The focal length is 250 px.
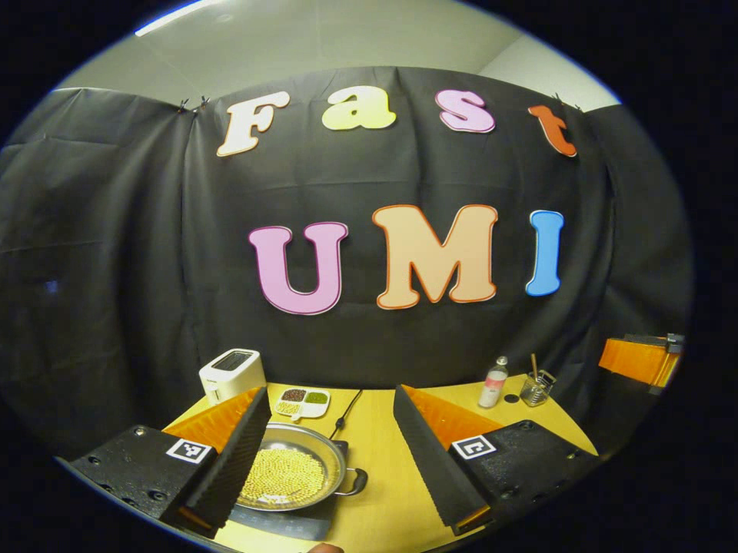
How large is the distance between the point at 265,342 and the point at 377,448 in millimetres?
492

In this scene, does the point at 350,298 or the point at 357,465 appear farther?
the point at 350,298

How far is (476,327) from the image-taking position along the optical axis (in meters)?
0.668

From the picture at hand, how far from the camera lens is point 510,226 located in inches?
24.53

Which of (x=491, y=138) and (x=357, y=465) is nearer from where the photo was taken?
(x=357, y=465)

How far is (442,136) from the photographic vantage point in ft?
1.996

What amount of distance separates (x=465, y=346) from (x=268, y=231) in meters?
0.698

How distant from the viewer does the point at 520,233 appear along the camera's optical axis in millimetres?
623

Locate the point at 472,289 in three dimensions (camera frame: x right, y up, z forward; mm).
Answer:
(292, -40, 646)

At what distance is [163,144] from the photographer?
0.526 metres

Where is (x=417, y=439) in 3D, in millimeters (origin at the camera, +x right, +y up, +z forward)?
(27, -87, 91)

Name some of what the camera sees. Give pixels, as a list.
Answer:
- pot [292, 475]
- induction cooktop [290, 526]

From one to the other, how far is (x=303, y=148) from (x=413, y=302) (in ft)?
1.981

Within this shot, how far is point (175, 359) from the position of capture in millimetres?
610

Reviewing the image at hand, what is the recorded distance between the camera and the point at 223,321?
0.687 metres

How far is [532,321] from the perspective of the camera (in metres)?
0.655

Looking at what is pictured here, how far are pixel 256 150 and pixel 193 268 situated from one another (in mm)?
499
